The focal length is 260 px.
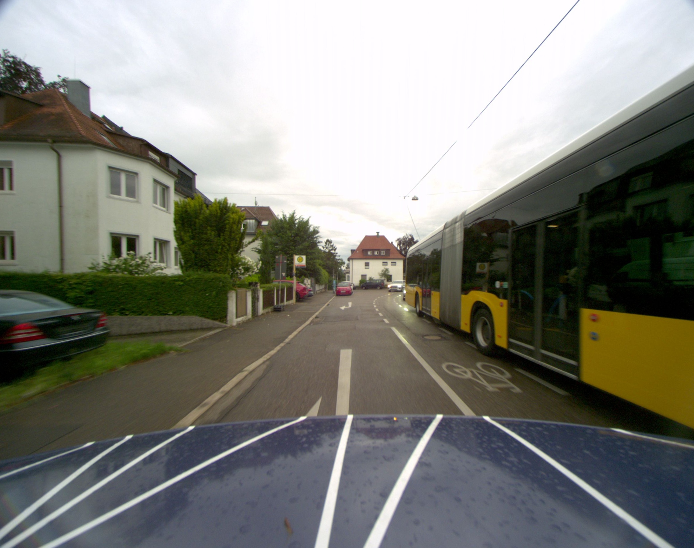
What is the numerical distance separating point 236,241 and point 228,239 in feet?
2.18

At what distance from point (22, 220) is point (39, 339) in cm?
1301

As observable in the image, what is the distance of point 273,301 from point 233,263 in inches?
147

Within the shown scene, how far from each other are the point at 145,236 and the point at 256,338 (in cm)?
971

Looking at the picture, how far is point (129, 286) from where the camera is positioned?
9.00 meters

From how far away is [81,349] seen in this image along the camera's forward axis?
4401 millimetres

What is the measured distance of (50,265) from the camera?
1196cm

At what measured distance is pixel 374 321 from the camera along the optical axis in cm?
1084

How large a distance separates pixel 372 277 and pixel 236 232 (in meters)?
50.8

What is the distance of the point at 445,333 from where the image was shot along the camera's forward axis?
8.18 m

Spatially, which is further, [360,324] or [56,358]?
[360,324]

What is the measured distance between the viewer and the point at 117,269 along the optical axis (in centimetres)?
1196

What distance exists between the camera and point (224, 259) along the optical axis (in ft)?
32.5

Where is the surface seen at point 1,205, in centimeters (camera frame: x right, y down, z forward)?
(-1499, -296, 1185)

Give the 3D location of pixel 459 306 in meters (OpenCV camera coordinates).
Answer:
(2.71, 0.78, 6.29)

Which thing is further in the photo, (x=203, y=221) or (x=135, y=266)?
(x=135, y=266)

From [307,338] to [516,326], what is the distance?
19.2ft

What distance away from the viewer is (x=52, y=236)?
11.9 meters

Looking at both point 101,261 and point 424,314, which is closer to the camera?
point 424,314

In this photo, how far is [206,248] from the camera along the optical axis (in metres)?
9.38

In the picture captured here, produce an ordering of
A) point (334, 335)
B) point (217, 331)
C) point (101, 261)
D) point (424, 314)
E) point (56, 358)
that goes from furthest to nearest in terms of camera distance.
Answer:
point (101, 261)
point (424, 314)
point (217, 331)
point (334, 335)
point (56, 358)

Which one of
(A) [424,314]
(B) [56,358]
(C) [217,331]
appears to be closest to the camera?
(B) [56,358]

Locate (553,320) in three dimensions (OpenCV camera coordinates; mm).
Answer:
(2509, 561, 3150)
